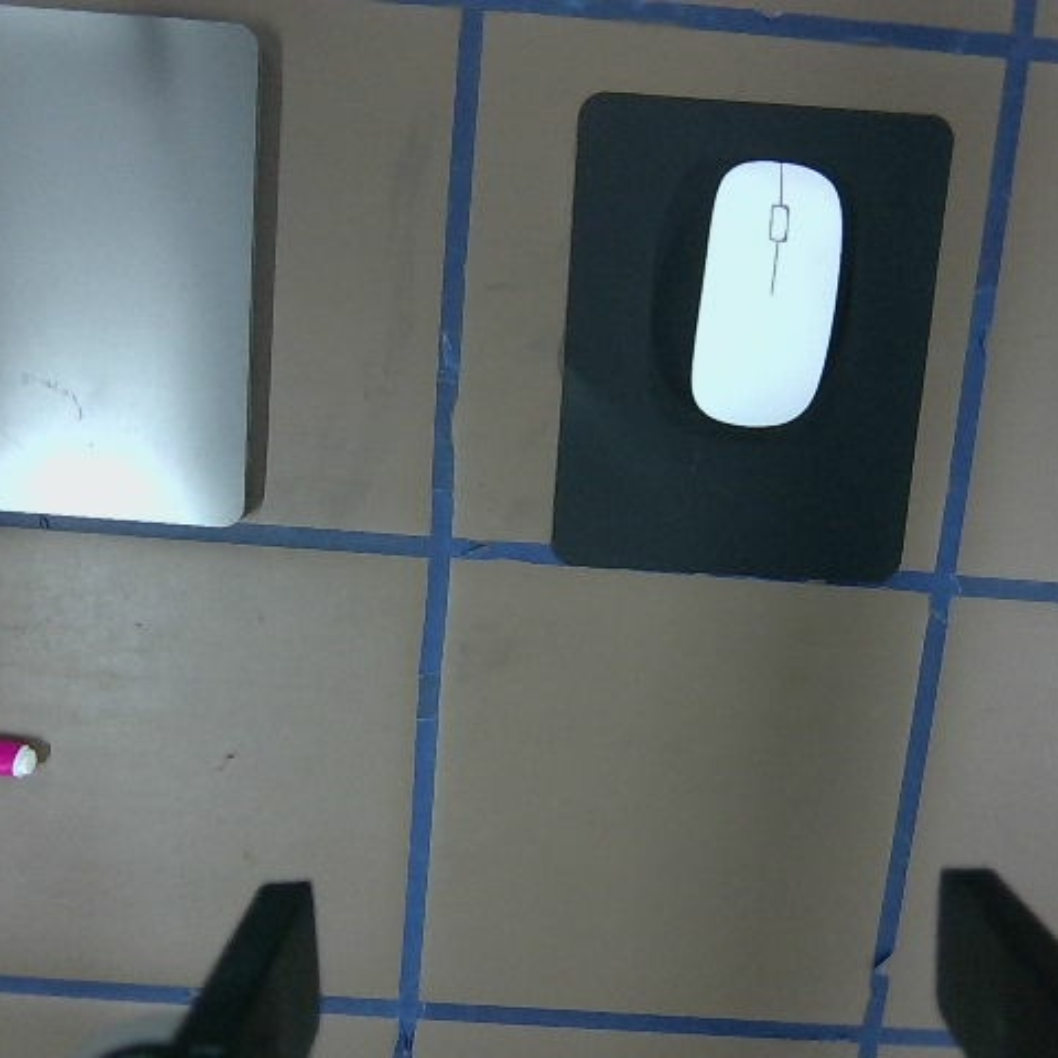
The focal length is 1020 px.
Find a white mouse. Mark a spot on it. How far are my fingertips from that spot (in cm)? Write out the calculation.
Where the fingertips would meet: pixel (622, 905), depth ~ 16.0 cm
White mouse: pixel (776, 214), depth ~ 43.3 cm
Forward = object depth - fingertip depth = 43.3 - 16.0 = 27.3 cm
Right of the fingertips ~ 8.4 cm
Down from the fingertips ~ -19.1 cm
Distance = sqrt(forward**2 + right**2 + down**2) = sqrt(27.3**2 + 8.4**2 + (-19.1)**2) = 34.4 cm
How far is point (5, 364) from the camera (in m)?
0.448
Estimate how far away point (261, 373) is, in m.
0.458
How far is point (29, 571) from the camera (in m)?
0.471
